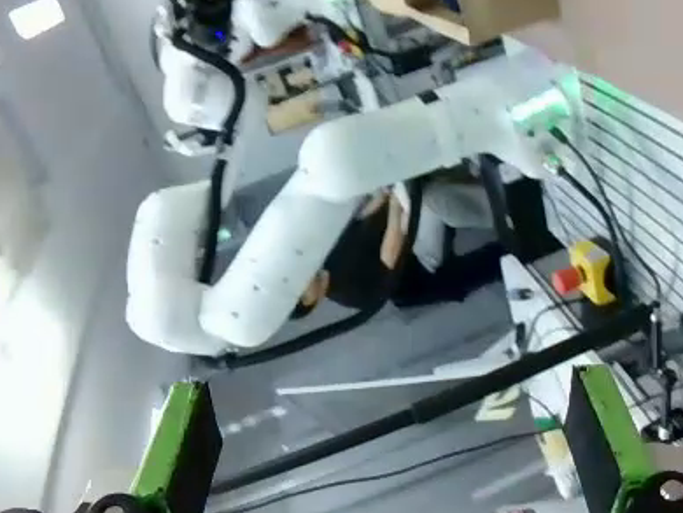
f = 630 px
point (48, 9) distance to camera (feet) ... 14.4
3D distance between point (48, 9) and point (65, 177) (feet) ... 5.1
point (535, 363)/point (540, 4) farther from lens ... point (535, 363)
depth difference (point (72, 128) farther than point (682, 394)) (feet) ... 11.6
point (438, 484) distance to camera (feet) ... 10.7
